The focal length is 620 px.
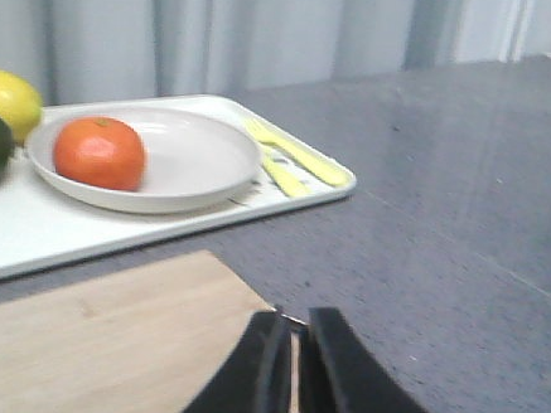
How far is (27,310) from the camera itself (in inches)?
14.12

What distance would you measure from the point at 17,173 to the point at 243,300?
263 mm

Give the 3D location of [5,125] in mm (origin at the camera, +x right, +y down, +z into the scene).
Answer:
(-214, -65, 503)

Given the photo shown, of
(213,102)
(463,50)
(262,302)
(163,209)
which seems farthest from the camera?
(463,50)

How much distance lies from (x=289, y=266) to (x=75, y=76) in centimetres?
40.0

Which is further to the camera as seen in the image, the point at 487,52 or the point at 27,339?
the point at 487,52

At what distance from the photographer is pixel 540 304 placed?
449 mm

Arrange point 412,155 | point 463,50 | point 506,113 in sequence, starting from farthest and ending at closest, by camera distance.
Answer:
point 463,50 → point 506,113 → point 412,155

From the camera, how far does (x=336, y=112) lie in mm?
797

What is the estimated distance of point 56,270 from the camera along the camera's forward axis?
424 millimetres

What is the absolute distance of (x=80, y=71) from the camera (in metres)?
0.71

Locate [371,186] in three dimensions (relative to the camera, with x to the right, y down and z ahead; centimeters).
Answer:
(9.4, -1.9, 60.2)

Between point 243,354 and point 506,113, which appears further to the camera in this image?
point 506,113

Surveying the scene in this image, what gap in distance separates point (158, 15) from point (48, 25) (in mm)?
121

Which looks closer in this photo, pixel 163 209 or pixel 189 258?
pixel 189 258

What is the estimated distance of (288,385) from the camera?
0.12 meters

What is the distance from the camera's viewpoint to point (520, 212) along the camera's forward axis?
58.8 centimetres

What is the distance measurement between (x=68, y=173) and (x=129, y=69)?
0.28 metres

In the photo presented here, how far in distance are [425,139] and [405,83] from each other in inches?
9.67

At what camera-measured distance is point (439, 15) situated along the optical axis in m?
1.05

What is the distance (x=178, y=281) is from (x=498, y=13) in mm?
965

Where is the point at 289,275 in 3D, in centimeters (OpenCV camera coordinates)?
(1.0, 5.0, 44.7)

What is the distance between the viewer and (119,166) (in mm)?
484
